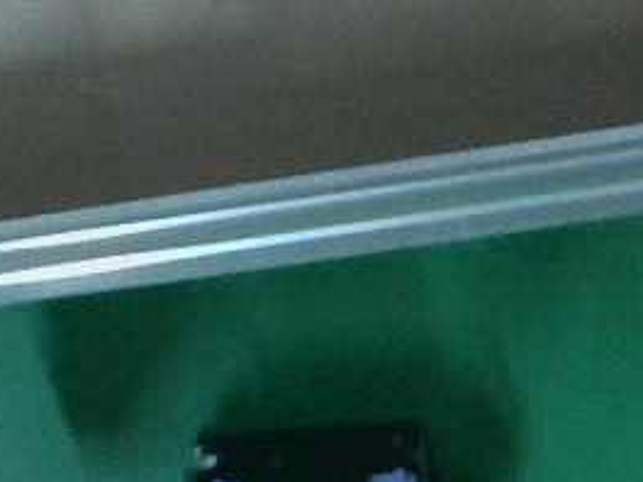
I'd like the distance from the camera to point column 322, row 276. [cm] 18.7 cm
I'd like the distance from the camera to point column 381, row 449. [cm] 18.8 cm
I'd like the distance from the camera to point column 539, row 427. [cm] 19.7 cm
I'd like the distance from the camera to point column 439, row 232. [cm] 15.2 cm
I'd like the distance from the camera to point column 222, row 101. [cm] 21.4 cm
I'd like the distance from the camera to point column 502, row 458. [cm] 19.9 cm
